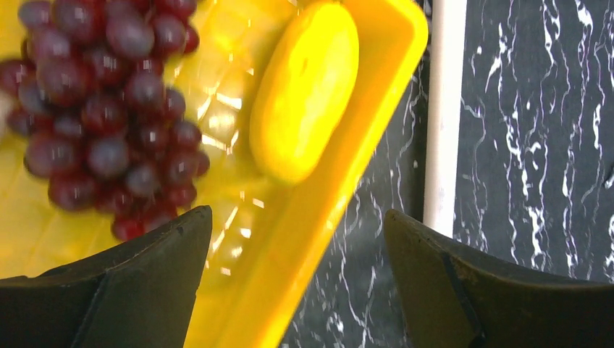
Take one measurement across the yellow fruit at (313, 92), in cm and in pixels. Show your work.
Real span ≈ 5.2 cm
Edge pixels: (265, 74), (345, 105)
Apparent span = √((345 − 265)² + (105 − 74)²) = 86 px
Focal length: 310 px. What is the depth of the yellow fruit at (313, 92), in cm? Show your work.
Distance = focal length × real span / apparent span = 310 × 5.2 / 86 = 18.7 cm
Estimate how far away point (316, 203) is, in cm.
20.1
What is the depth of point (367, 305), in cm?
29.0
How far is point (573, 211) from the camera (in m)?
0.383
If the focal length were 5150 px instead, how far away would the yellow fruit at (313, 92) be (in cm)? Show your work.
Distance = focal length × real span / apparent span = 5150 × 5.2 / 86 = 311.4 cm
